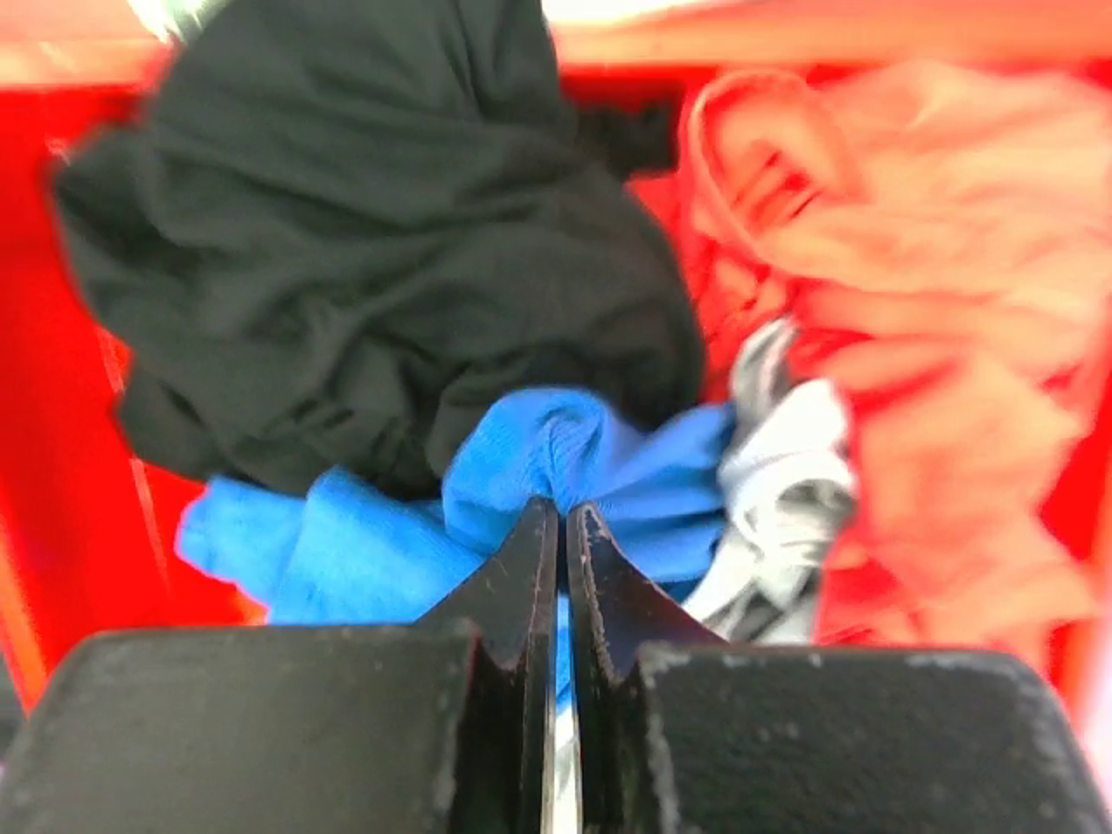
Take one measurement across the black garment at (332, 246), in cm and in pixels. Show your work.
True span ~ 19.3 cm
Edges: (97, 318), (601, 165)
Apparent span = sqrt((601 - 97)**2 + (318 - 165)**2) = 527 px
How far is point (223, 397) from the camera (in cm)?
25.8
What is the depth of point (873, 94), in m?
0.21
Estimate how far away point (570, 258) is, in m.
0.21
